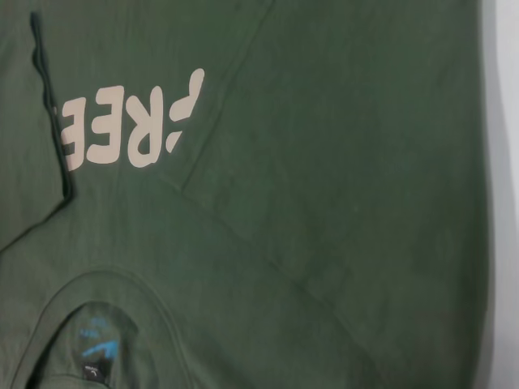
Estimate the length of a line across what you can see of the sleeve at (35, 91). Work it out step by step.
Actual span ≈ 17.9 cm
Opposite edges: (35, 17), (35, 225)
Apparent span = 225 - 17 = 208 px
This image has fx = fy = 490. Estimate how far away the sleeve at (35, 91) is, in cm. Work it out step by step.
Distance from the camera = focal length · actual span / apparent span = 490 · 17.9 / 208 = 42.2 cm
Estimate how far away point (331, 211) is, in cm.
22.3
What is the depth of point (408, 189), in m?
0.204
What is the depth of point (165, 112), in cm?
30.5
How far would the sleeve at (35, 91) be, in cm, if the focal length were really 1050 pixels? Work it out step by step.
Distance from the camera = focal length · actual span / apparent span = 1050 · 17.9 / 208 = 90.4 cm
